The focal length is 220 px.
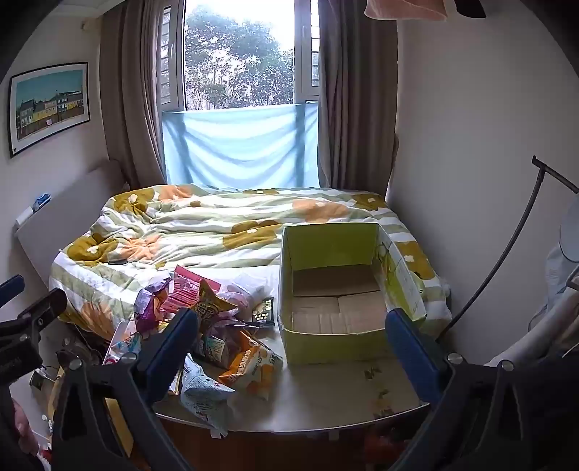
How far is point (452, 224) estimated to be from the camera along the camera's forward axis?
85.2 cm

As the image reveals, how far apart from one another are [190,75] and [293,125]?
3.012ft

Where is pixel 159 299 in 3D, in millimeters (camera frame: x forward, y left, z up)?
(436, 300, -120)

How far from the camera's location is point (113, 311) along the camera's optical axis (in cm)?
68.8

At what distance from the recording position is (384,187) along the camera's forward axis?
5.049ft

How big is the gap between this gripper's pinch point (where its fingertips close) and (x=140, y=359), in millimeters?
89

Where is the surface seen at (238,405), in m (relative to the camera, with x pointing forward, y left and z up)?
(0.316, 0.093, -0.282)

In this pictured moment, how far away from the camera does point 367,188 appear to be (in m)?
1.622

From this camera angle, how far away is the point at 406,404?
0.288 meters

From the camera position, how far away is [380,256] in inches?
21.45

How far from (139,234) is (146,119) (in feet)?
2.762

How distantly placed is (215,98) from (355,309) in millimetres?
1668

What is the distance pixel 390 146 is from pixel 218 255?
1.333m

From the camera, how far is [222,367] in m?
0.335

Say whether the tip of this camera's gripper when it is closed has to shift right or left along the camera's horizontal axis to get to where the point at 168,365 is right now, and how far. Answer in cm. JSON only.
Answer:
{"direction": "left", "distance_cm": 5.1}

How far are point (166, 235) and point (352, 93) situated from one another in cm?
145.6

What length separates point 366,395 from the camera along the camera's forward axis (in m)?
0.322

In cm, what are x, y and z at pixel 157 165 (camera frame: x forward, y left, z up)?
(137.4, 100.2, 61.3)

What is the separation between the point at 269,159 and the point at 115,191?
125.6 cm

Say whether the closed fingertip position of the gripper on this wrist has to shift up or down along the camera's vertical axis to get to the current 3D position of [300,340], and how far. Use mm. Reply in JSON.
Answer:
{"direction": "down", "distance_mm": 110}

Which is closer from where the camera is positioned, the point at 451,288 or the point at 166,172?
the point at 451,288

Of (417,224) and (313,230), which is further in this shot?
(417,224)

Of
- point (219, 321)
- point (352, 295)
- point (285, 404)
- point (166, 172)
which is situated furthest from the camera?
point (166, 172)

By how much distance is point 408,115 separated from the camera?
3.564 ft

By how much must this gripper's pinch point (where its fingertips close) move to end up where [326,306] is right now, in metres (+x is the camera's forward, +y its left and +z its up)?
(0.374, -0.083, -0.101)

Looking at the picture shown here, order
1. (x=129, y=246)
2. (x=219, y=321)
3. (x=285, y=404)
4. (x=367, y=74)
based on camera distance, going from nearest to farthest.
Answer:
(x=285, y=404)
(x=219, y=321)
(x=129, y=246)
(x=367, y=74)

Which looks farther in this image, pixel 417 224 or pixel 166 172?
pixel 166 172
